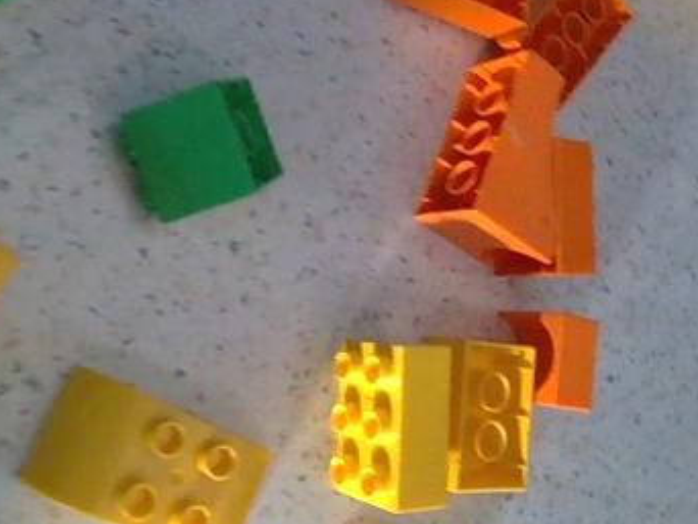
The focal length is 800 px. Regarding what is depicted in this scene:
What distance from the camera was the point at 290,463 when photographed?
9.75 inches

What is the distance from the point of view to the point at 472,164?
26.6 centimetres

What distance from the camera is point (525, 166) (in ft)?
0.86

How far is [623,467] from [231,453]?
19.1cm

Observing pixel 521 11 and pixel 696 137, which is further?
pixel 696 137

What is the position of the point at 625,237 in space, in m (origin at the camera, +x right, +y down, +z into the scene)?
(0.118, -0.011, 0.339)

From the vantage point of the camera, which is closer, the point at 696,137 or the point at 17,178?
the point at 17,178

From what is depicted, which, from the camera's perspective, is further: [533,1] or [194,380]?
[533,1]

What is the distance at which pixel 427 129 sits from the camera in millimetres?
281

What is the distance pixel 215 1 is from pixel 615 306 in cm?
20.6

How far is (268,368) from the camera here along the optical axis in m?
0.24

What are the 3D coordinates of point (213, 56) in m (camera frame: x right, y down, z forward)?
(-0.041, -0.062, 0.236)

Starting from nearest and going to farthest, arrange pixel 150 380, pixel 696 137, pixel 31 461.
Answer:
pixel 31 461 → pixel 150 380 → pixel 696 137

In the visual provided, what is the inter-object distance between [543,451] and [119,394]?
173mm

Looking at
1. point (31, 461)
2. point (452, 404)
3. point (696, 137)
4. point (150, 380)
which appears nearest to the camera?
point (31, 461)

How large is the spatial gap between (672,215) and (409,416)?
19.1 cm

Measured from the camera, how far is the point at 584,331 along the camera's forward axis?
0.28 m

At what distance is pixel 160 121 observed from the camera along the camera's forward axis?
0.21 m

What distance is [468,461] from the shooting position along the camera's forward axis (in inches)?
10.22

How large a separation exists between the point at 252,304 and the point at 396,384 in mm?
49

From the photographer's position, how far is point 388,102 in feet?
0.89

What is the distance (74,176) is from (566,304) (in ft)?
0.64

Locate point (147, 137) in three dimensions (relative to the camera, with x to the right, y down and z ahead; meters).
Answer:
(-0.053, -0.033, 0.208)
